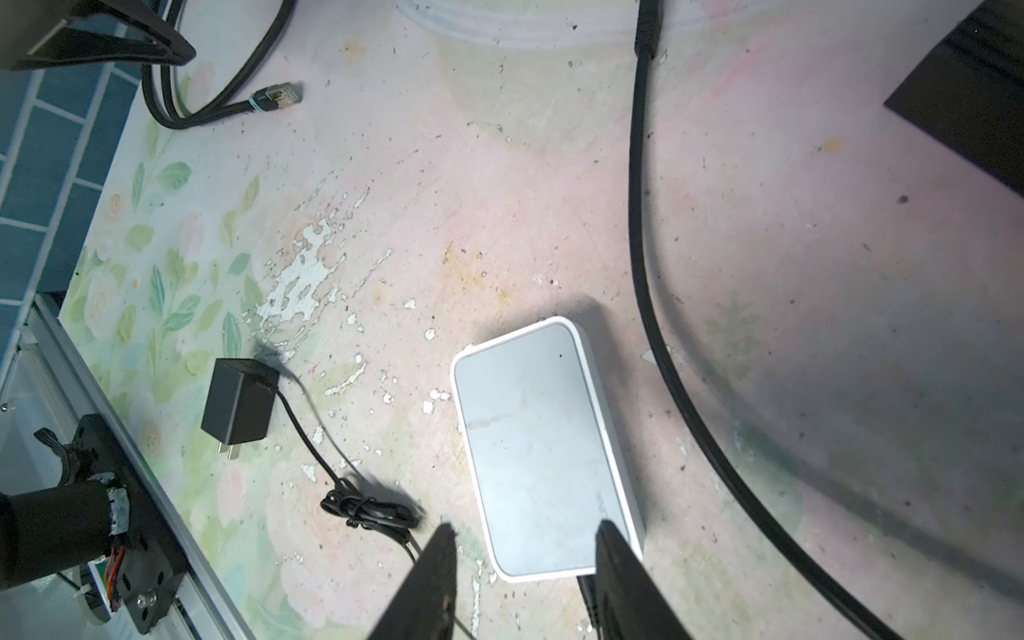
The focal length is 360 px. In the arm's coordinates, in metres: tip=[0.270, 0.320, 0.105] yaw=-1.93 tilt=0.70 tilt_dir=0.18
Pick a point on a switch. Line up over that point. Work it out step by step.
Switch: at (545, 443)
Where the gripper would land: (578, 476)
Error right in the picture: about -0.014 m
Error up in the picture: about 0.013 m
Picture right, in the arm's axes = (cos(yaw), sin(yaw)) = (cos(-1.93), sin(-1.93)) = (-0.352, -0.936)
Picture up, in the arm's axes = (-sin(yaw), cos(yaw)) = (0.936, -0.352)
Move = error right * picture right + error up * picture up = -0.014 * (-0.352, -0.936) + 0.013 * (0.936, -0.352) = (0.017, 0.009) m
New position = tip + move = (0.270, 0.320) + (0.017, 0.009) = (0.287, 0.329) m
Length of the move = sqrt(0.017^2 + 0.009^2) = 0.019 m
Lined up before the move (within 0.02 m)? 0.019 < 0.02, so yes
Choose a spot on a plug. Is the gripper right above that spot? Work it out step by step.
Plug: at (280, 95)
Where the gripper would land: (578, 476)
Error right in the picture: about -0.228 m
Error up in the picture: about 0.243 m
Picture right, in the arm's axes = (cos(yaw), sin(yaw)) = (cos(-1.93), sin(-1.93)) = (-0.352, -0.936)
Picture up, in the arm's axes = (-sin(yaw), cos(yaw)) = (0.936, -0.352)
Move = error right * picture right + error up * picture up = -0.228 * (-0.352, -0.936) + 0.243 * (0.936, -0.352) = (0.308, 0.128) m
New position = tip + move = (0.270, 0.320) + (0.308, 0.128) = (0.578, 0.448) m
Length of the move = sqrt(0.308^2 + 0.128^2) = 0.334 m
Lined up (within 0.02 m)? 0.334 >= 0.02, so no
